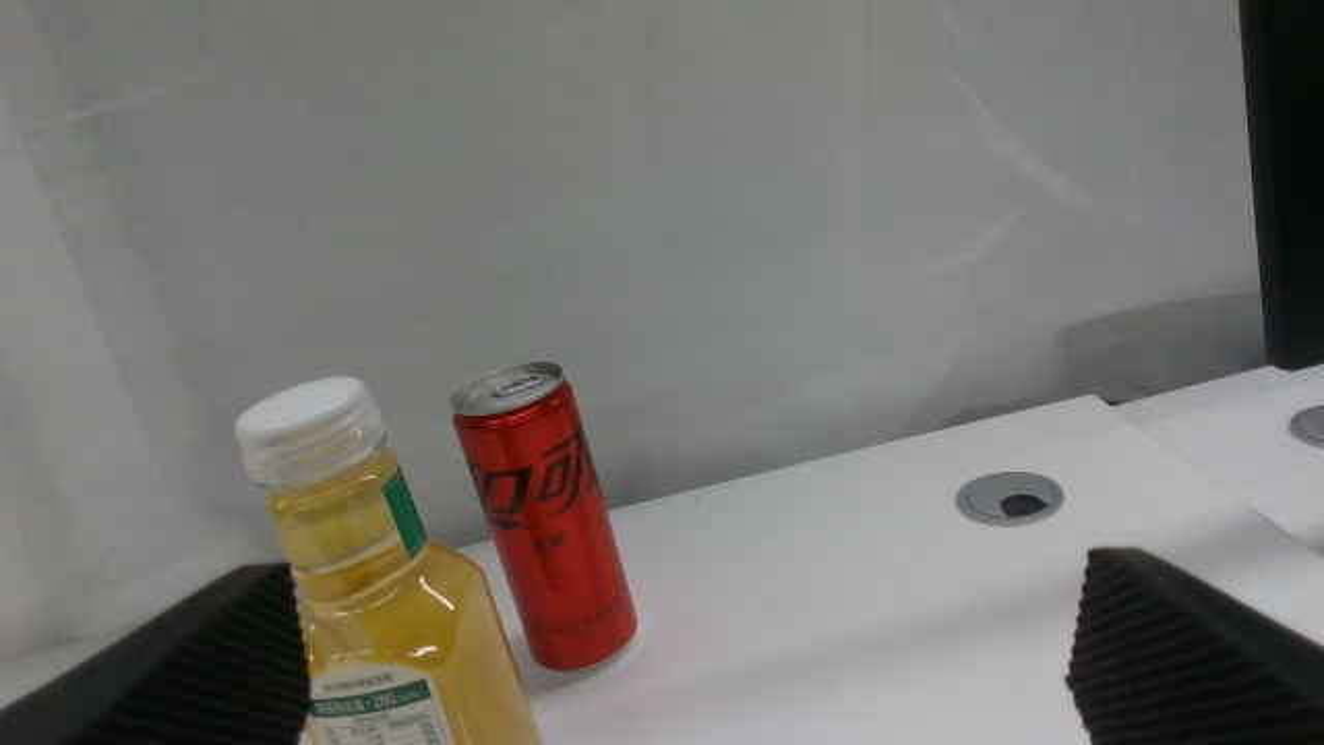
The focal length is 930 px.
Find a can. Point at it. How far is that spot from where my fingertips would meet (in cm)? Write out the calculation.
Where the fingertips would meet: at (706, 630), depth: about 11.9 cm
Can: at (543, 514), depth: about 42.8 cm
Ahead = object depth - fingertip depth = 42.8 - 11.9 = 30.9 cm
Right of the fingertips: about -5.6 cm
Down from the fingertips: about 3.0 cm
Distance = sqrt(ahead^2 + right^2 + down^2) = sqrt(30.9^2 + (-5.6)^2 + 3.0^2) = 31.5 cm
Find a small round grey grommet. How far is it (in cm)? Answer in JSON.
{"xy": [1010, 497], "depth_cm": 53.0}
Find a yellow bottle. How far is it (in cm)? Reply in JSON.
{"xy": [383, 601], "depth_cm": 28.8}
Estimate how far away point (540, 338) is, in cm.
60.5
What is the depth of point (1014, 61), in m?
0.599
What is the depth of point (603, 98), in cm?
55.8
